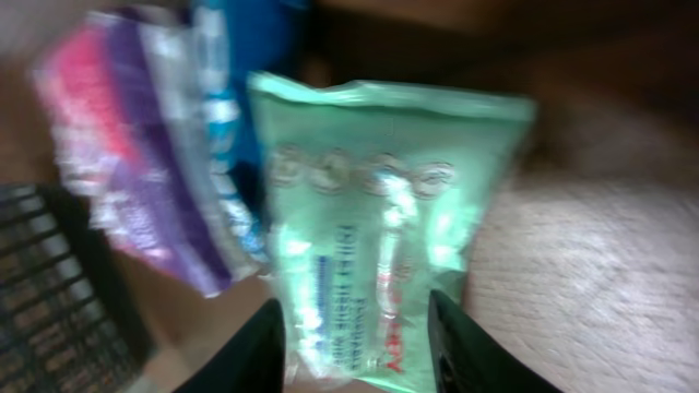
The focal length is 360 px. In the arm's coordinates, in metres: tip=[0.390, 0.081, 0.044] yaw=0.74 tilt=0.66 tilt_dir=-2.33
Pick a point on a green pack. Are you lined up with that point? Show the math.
Green pack: pixel (389, 152)
Going straight down, the gripper lands at: (388, 282)
Gap right in the picture ≈ -0.005 m
Gap up in the picture ≈ 0.041 m
Picture right, in the arm's axes = (cos(yaw), sin(yaw)) = (cos(0.74), sin(0.74)) = (0.738, 0.674)
Picture up, in the arm's axes = (-sin(yaw), cos(yaw)) = (-0.674, 0.738)
Move = gap right × picture right + gap up × picture up = -0.005 × (0.738, 0.674) + 0.041 × (-0.674, 0.738) = (-0.031, 0.027) m
New position = tip + move = (0.390, 0.081) + (-0.031, 0.027) = (0.359, 0.108) m
Distance to move = √((-0.031)² + 0.027²) = 0.041 m
Lined up (within 0.02 m)? 0.041 ≥ 0.02, so no
